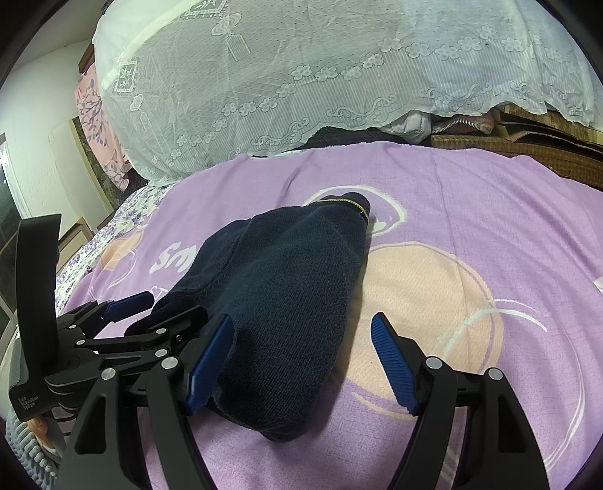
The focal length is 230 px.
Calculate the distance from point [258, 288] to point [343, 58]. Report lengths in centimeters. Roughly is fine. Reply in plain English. The segment joining point [258, 288] and point [343, 58] has a length of 52 centimeters.
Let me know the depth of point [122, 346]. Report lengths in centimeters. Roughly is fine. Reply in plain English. The distance between the lens and point [122, 346] is 9 centimeters.
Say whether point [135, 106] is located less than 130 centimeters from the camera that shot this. yes
